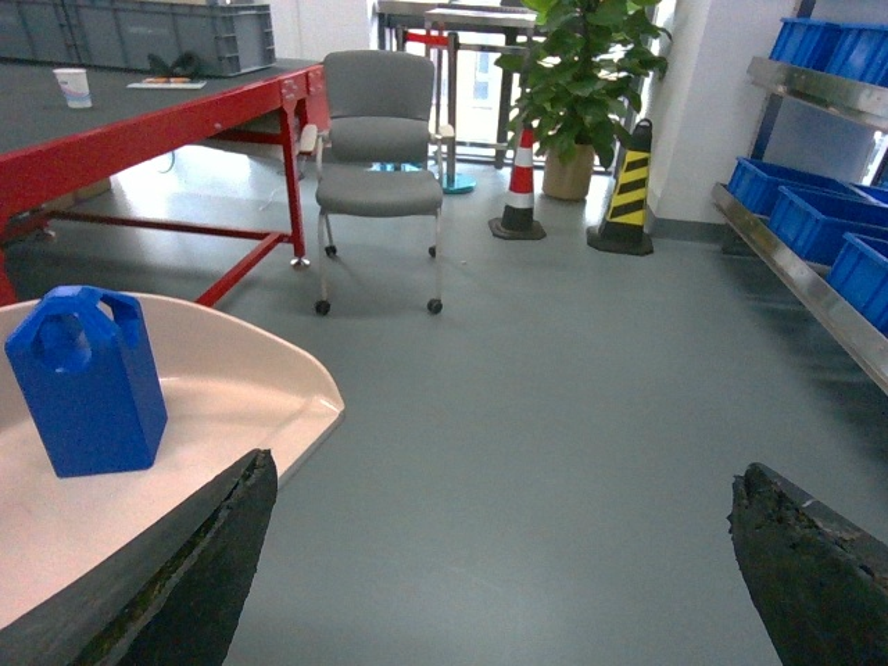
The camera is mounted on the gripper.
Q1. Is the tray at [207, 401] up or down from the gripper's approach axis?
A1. down

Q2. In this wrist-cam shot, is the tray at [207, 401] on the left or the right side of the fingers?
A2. left

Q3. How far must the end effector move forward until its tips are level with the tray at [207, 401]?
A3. about 7.0 inches

